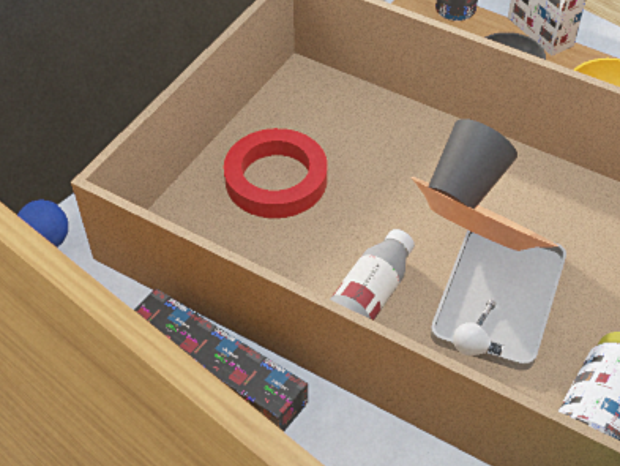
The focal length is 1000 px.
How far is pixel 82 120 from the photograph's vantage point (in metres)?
1.36

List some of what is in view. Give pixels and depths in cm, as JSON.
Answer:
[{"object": "bulb", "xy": [475, 340], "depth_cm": 94.5}]

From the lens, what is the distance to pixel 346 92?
4.030ft

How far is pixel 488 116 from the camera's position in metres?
1.17

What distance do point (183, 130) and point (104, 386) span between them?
0.49m

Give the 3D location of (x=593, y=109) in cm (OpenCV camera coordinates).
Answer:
(30.2, -13.1, 108.2)

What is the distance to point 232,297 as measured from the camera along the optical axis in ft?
3.15

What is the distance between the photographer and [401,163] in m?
1.15

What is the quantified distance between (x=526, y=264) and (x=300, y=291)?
28.5 centimetres

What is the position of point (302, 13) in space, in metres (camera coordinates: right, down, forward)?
(-0.010, -0.264, 1.222)

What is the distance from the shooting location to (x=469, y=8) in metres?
1.30

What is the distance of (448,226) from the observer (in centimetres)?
109.0

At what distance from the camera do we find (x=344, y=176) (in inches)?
44.87

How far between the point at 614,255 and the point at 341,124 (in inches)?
13.66

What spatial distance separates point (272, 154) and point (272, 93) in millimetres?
104
